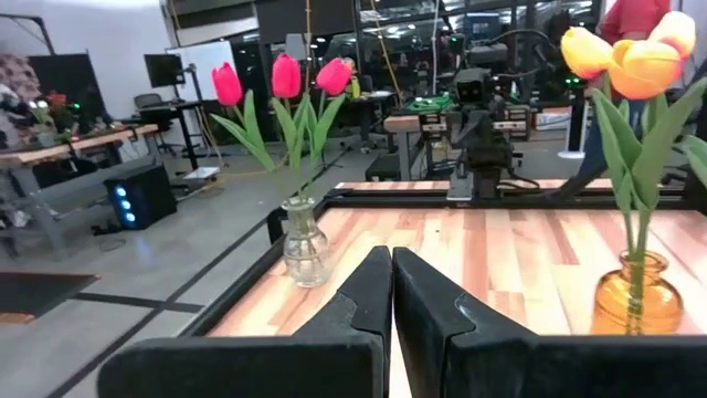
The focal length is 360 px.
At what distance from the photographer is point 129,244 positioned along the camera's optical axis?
2.967 metres

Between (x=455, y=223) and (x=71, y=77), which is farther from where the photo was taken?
(x=71, y=77)

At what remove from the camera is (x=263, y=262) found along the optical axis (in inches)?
24.49

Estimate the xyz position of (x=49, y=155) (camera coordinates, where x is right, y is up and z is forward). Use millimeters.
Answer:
(-2310, 352, 2653)

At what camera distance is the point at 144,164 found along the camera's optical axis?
135.69 inches

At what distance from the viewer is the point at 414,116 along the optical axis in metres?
2.107

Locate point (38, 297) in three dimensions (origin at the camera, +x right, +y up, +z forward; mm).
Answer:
(-2089, -626, 2318)

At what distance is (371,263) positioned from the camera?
3.61 inches

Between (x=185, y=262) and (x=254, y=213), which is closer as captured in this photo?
(x=185, y=262)

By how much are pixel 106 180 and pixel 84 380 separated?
2.070 meters

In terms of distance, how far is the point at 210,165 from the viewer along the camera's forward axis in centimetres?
500.9

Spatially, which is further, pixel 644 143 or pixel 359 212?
pixel 359 212

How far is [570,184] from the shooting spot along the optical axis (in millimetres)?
701

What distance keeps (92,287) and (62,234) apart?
44.78 inches

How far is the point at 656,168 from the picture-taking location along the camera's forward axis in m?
0.249

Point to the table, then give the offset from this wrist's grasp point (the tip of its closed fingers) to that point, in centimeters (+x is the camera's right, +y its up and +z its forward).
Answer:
[464, 249], offset (17.3, -6.1, 50.2)

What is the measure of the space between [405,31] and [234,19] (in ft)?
8.447

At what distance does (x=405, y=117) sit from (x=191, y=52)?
14.117 feet
